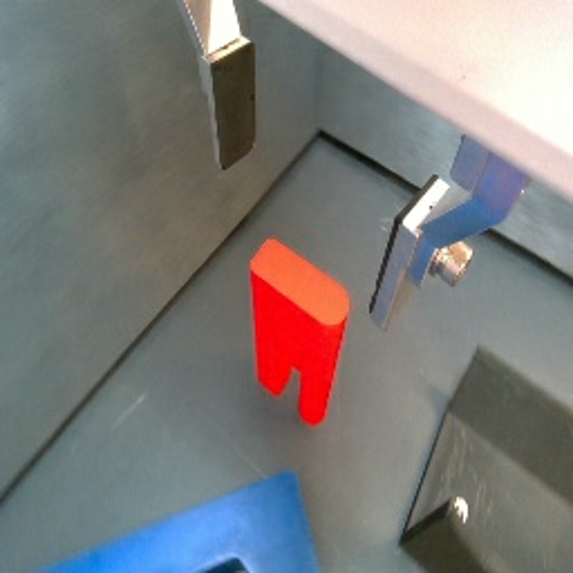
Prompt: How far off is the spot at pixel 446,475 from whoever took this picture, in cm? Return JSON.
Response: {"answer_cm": 22.4}

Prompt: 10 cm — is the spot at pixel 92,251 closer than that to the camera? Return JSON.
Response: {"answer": false}

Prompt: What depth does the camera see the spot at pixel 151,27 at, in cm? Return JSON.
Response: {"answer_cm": 27.2}

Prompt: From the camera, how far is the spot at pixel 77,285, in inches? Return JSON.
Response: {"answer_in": 9.5}

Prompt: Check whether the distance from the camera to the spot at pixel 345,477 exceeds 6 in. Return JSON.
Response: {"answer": true}

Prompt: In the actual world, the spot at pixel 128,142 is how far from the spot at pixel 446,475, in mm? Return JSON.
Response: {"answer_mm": 283}

